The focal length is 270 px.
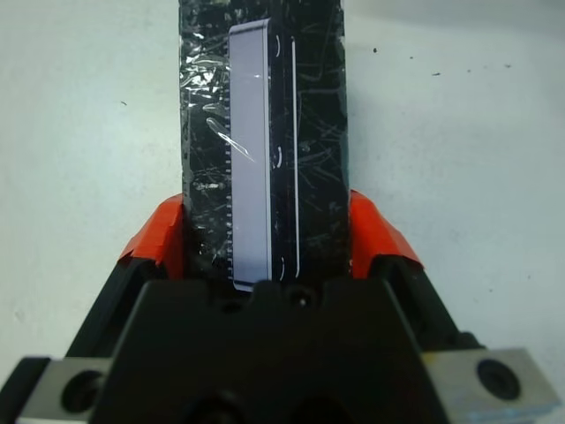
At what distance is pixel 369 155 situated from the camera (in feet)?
0.375

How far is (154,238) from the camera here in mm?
86

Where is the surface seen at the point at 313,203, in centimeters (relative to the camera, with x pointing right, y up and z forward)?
(1.7, 0.7, 9.6)

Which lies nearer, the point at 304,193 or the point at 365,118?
the point at 304,193

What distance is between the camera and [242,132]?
98 millimetres

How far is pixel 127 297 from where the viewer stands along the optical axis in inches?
2.76

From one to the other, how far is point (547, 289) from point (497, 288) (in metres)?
0.023

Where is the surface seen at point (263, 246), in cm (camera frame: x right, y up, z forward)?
(-0.1, -0.9, 9.6)

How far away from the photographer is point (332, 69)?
0.095m

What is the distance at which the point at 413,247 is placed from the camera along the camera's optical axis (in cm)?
10.9

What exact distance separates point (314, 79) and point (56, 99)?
0.115 meters

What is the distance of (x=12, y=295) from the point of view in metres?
0.108

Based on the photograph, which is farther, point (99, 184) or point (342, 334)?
point (99, 184)

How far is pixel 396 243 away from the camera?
85mm

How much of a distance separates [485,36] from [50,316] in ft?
0.758

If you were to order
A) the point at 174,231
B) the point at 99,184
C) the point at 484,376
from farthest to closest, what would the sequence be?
1. the point at 99,184
2. the point at 174,231
3. the point at 484,376

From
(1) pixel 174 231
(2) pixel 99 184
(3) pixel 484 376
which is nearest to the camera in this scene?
(3) pixel 484 376

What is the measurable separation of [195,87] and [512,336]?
0.159 meters

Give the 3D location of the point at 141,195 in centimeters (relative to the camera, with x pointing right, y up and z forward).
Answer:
(-5.3, 1.1, 11.3)

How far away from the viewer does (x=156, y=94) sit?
0.119 m

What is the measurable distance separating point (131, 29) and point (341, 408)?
16.3cm
